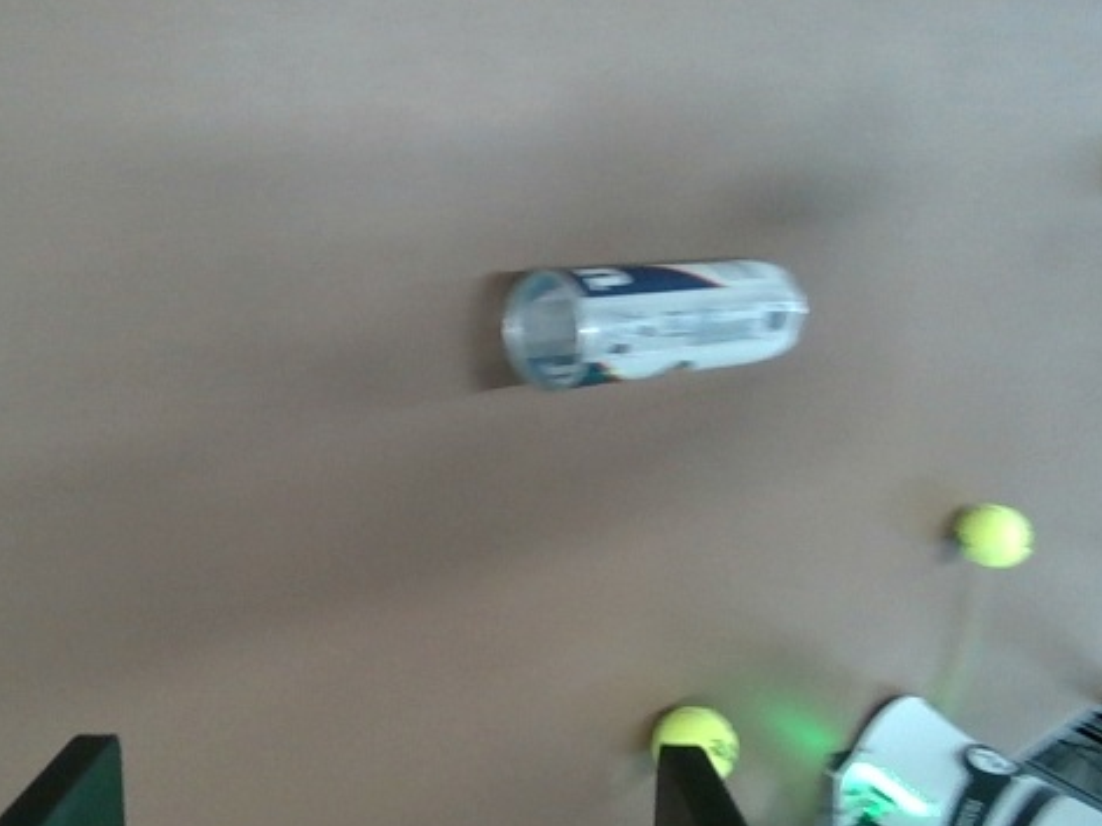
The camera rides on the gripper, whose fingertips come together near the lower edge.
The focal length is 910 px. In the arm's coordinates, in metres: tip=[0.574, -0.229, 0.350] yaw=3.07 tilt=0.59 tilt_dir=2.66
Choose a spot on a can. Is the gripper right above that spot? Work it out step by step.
Can: at (583, 326)
Where the gripper would land: (54, 398)
Gap right in the image ~ 0.289 m
Gap up in the image ~ 0.013 m
Image right, in the arm's axes = (cos(yaw), sin(yaw)) = (cos(3.07), sin(3.07)) = (-0.997, 0.072)
Image up, in the arm's axes = (-sin(yaw), cos(yaw)) = (-0.072, -0.997)
Move = gap right * image right + gap up * image up = 0.289 * (-0.997, 0.072) + 0.013 * (-0.072, -0.997) = (-0.289, 0.008) m
New position = tip + move = (0.574, -0.229) + (-0.289, 0.008) = (0.285, -0.221) m
Distance to move = sqrt((-0.289)**2 + 0.008**2) = 0.289 m
Lined up (within 0.02 m)? 0.289 >= 0.02, so no
